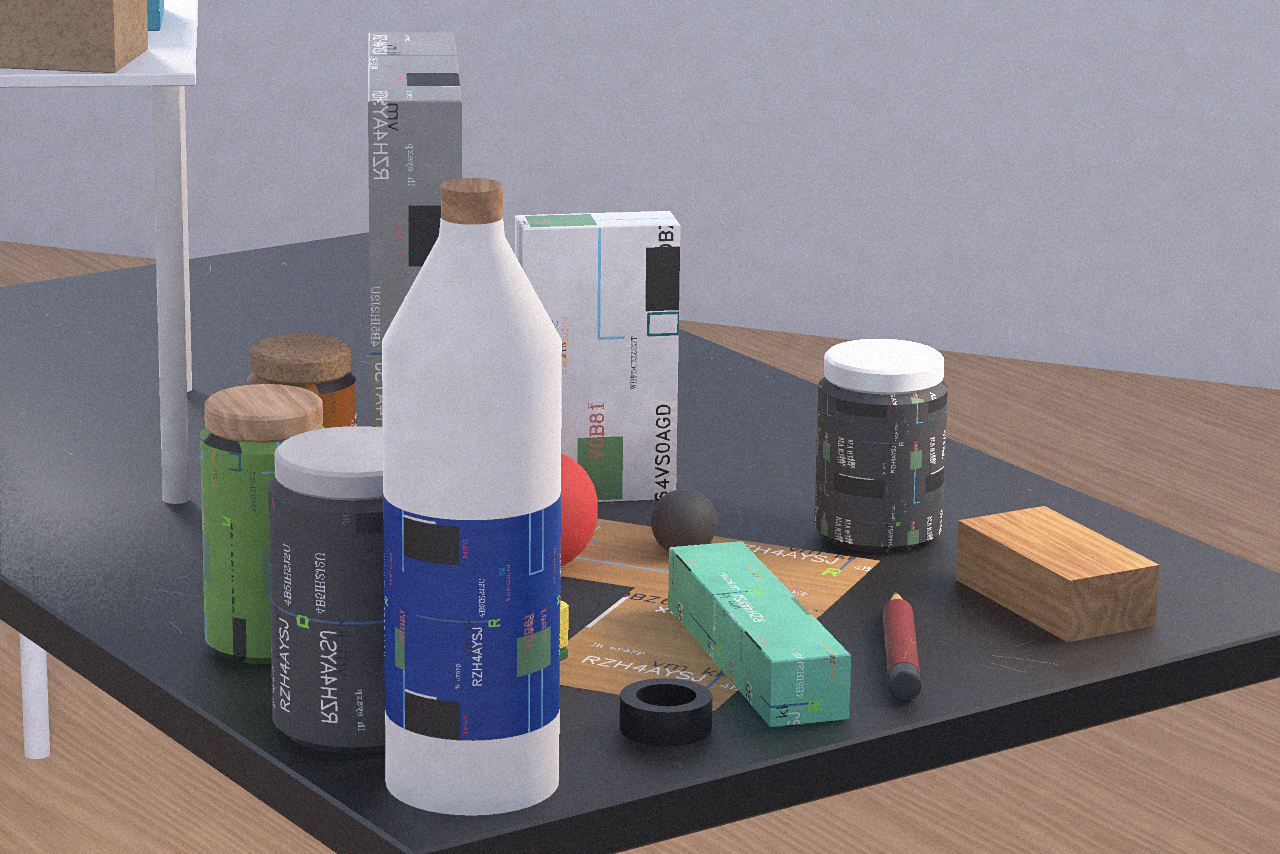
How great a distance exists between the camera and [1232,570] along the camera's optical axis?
7.153ft

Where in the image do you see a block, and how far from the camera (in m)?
(1057, 573), 2.061 m

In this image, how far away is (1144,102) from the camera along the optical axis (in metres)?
5.381

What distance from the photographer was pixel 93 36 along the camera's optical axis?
216.4 centimetres

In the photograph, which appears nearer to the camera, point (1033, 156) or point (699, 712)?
point (699, 712)

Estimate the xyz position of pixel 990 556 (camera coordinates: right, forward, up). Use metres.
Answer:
(0.203, 2.121, -0.075)

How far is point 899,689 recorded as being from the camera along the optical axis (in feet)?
6.459

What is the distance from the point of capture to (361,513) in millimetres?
1847

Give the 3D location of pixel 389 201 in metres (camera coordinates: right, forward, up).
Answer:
(-0.143, 2.089, 0.129)

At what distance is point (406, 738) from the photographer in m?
1.819

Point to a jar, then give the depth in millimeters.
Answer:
[881,445], 2176 millimeters

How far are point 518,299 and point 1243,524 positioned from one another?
10.463 feet

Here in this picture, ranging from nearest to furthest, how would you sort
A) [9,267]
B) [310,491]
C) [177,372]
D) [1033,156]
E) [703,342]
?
[310,491] < [177,372] < [703,342] < [1033,156] < [9,267]

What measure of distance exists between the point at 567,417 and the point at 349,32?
3.635 m

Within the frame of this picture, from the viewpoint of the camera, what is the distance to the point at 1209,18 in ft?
17.424

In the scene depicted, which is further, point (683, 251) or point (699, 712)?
point (683, 251)

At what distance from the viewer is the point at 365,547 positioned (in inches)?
72.93

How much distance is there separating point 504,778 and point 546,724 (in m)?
0.035

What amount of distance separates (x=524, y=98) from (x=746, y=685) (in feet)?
12.599
